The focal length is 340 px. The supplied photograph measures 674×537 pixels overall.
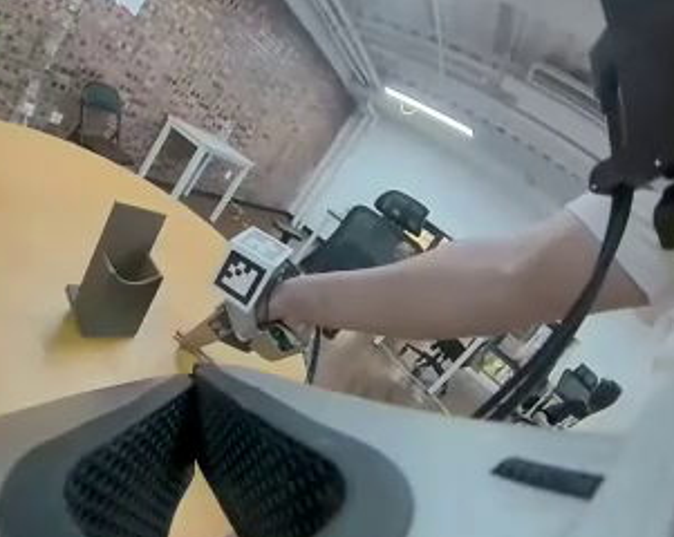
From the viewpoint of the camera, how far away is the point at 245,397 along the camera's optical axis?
90mm

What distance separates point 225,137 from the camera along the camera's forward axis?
3.33m

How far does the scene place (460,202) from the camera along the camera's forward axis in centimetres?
453.4

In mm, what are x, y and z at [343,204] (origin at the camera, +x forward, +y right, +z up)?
(5039, 119, 913)

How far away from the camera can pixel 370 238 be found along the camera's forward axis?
2059 millimetres

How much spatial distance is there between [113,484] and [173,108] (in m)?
3.18

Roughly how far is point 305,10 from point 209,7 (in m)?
1.21

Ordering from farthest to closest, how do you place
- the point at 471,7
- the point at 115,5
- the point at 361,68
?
the point at 361,68 > the point at 471,7 > the point at 115,5

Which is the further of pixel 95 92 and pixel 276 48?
pixel 276 48

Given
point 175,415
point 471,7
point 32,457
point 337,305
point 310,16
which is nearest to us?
point 32,457

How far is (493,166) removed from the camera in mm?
4424

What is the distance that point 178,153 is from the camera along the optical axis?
2.91 m

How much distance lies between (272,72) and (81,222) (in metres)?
3.54

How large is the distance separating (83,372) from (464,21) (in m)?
3.58

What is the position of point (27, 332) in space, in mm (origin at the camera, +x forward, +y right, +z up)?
(266, -322, -88)

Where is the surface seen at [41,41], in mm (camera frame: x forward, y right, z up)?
(1224, -1708, 1420)

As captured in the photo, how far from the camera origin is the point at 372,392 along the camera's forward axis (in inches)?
103.64

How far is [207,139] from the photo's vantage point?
2.69 m

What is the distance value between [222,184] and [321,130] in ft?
6.97

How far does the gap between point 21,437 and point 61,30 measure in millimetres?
2525

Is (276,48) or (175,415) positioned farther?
(276,48)

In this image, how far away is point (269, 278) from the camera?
15.96 inches

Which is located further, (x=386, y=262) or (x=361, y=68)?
(x=361, y=68)
